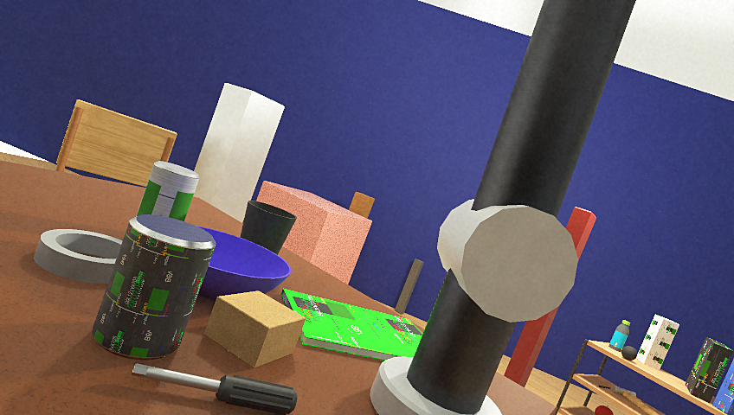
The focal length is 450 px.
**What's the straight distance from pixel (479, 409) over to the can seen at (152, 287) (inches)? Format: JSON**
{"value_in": 12.8}

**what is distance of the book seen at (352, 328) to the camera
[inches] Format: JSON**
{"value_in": 24.2}

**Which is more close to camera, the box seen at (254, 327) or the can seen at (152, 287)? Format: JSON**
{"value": "can"}

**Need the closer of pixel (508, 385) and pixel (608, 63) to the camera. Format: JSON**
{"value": "pixel (608, 63)"}

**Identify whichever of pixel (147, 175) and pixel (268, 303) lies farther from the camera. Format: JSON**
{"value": "pixel (147, 175)"}

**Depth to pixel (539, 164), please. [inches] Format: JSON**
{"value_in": 15.9}

